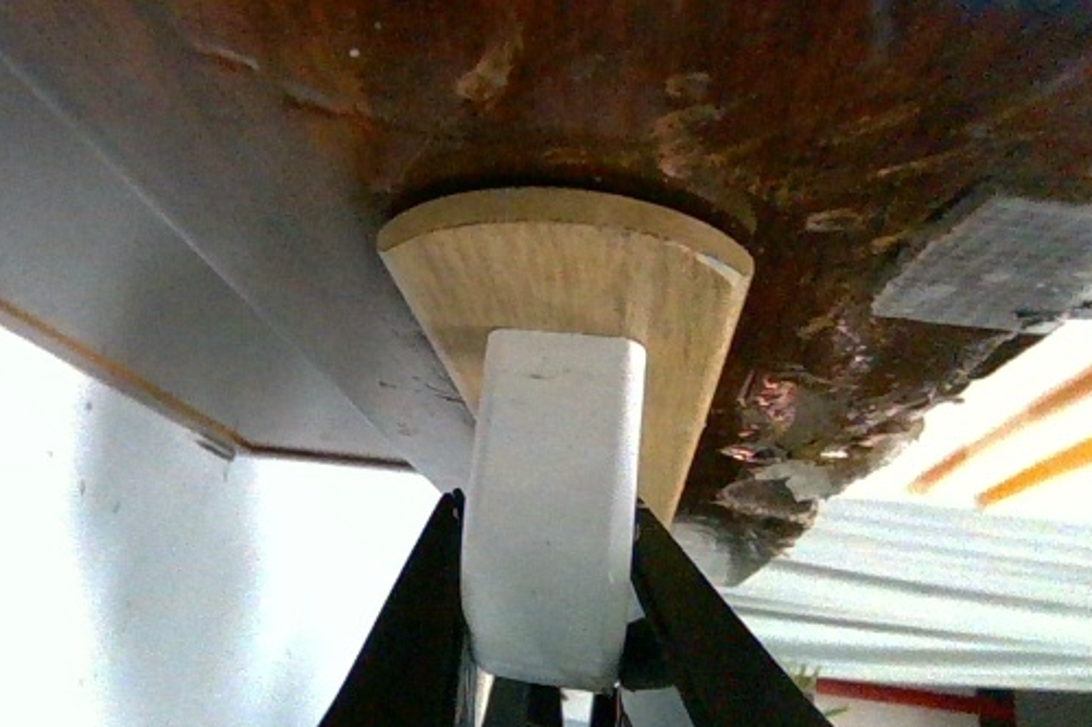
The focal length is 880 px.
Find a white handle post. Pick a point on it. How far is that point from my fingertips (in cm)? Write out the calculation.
Where the fingertips would meet: at (520, 505), depth ≈ 10.2 cm
White handle post: at (552, 493), depth ≈ 7.2 cm
Ahead = object depth − fingertip depth = 7.2 − 10.2 = -3.0 cm
Right of the fingertips ≈ 0.0 cm
Down from the fingertips ≈ -0.7 cm
Distance = √(ahead² + right² + down²) = √((-3.0)² + 0.0² + (-0.7)²) = 3.1 cm
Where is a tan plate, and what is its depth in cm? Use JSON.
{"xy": [565, 252], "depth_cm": 6.5}
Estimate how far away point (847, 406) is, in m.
0.099
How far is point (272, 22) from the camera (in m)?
0.053
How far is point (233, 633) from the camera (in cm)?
36.0
